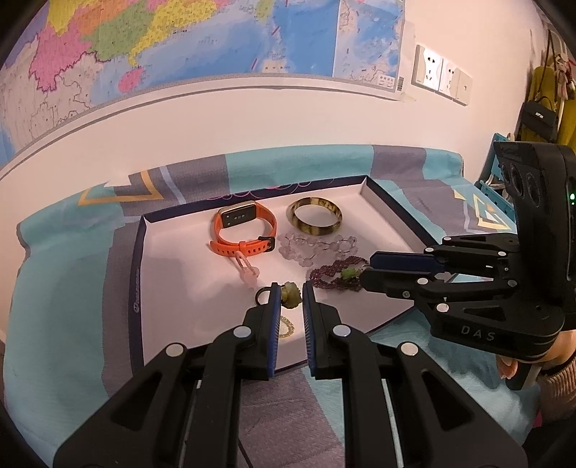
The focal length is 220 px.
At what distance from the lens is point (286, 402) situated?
12.3cm

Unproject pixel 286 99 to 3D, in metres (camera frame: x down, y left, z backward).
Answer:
(-0.186, 0.005, -0.269)

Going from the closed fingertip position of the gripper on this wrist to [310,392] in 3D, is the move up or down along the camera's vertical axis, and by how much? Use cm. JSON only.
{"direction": "down", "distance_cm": 8.1}

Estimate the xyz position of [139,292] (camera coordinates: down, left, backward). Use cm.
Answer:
(5.1, 12.8, -15.1)

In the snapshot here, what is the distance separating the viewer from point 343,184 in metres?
0.290

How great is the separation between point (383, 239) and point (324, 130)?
194 millimetres

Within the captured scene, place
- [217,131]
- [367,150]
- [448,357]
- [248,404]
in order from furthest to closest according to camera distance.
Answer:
[367,150], [217,131], [448,357], [248,404]

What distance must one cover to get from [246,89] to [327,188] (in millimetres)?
171

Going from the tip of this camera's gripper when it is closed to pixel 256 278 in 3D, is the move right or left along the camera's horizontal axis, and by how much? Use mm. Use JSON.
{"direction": "left", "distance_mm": 30}

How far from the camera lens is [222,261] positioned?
0.677 ft

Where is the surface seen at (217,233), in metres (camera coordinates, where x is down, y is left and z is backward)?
(0.001, 0.072, -0.210)

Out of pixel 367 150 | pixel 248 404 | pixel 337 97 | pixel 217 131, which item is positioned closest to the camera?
pixel 248 404

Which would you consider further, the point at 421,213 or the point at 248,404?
the point at 421,213

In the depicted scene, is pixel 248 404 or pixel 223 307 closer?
pixel 248 404

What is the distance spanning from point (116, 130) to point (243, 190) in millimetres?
209

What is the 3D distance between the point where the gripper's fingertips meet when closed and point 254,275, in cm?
7.1

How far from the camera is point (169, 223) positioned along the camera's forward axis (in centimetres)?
22.3

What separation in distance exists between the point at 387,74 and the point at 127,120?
403 mm

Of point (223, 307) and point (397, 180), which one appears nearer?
point (223, 307)

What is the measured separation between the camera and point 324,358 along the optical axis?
2.71 inches

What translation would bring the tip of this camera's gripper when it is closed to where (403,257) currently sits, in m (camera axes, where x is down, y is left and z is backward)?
(-0.016, -0.086, -0.021)

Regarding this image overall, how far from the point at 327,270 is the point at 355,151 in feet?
0.779

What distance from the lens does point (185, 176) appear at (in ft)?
0.879

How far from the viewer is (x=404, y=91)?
0.310 metres

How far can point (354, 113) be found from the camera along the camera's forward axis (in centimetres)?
31.8

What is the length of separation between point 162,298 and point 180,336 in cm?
4.1

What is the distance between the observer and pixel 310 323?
0.086 metres
